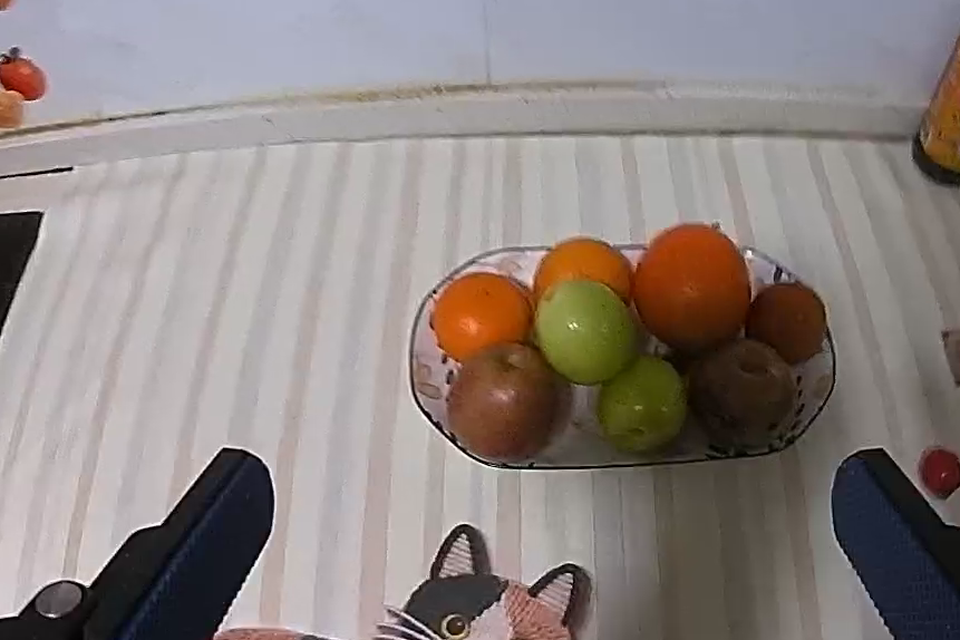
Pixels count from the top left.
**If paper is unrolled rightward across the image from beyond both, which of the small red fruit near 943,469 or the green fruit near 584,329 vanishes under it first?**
the green fruit

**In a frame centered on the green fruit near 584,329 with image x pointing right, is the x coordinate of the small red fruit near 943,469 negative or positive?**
positive

